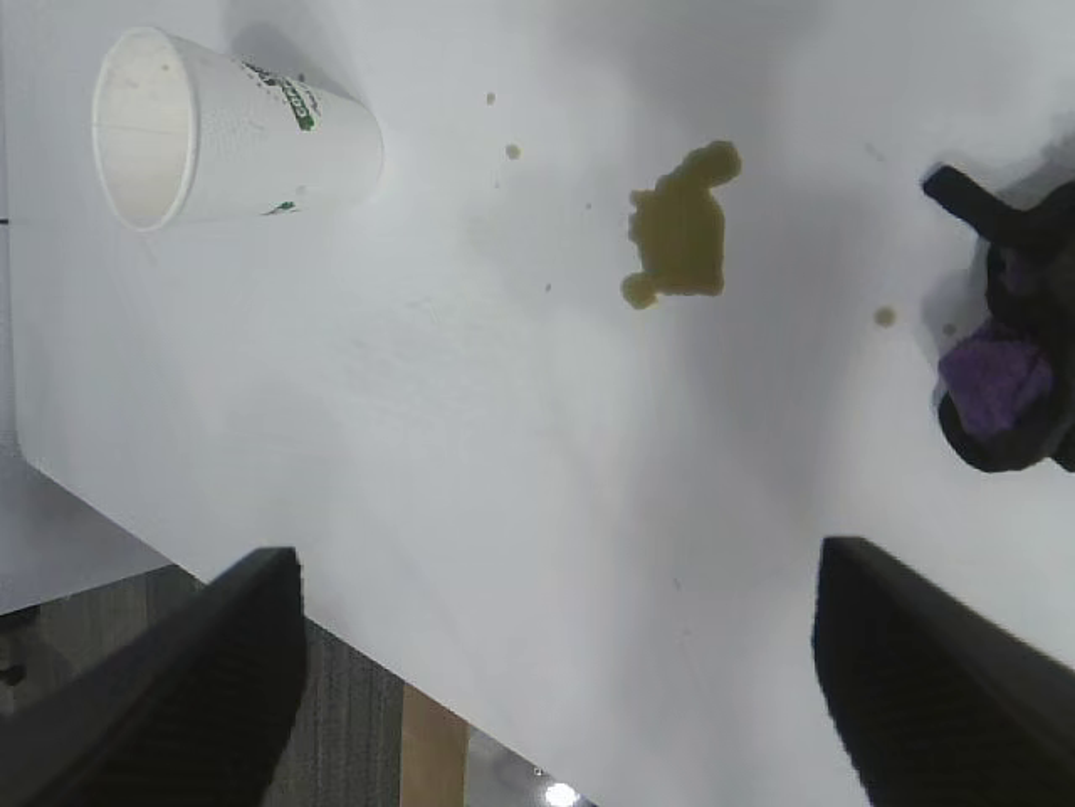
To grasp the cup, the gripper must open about 6.7cm.
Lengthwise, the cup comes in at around 12.3cm.
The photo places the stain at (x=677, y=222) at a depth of 34.8cm.
